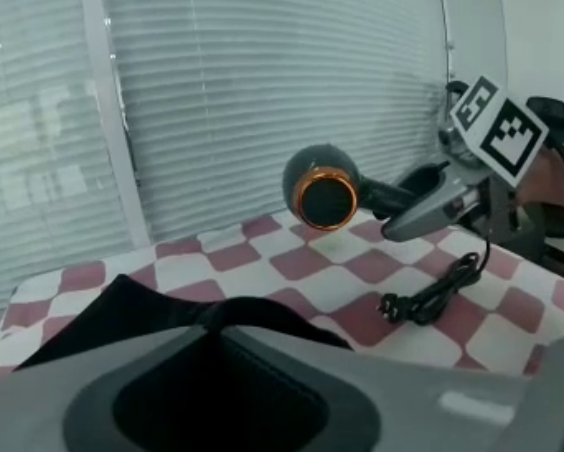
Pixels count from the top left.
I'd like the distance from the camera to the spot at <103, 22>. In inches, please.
about 9 in
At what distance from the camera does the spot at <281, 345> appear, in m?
about 0.09 m
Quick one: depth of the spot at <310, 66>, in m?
about 0.48 m
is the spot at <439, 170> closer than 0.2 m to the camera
no
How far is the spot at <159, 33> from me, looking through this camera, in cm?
about 30 cm
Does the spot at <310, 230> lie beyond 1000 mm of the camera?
no
